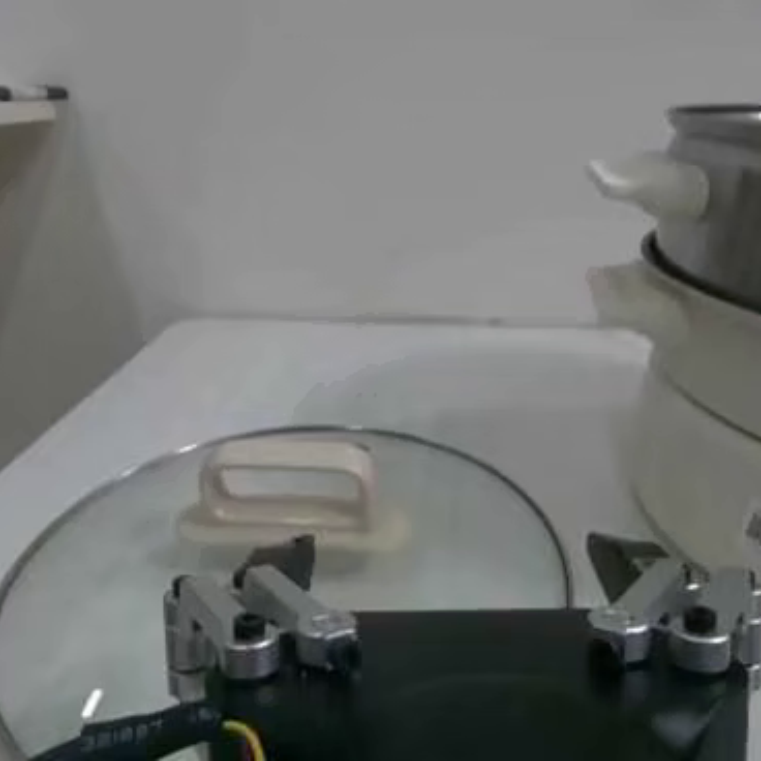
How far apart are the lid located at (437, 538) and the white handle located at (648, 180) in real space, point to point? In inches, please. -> 8.3in
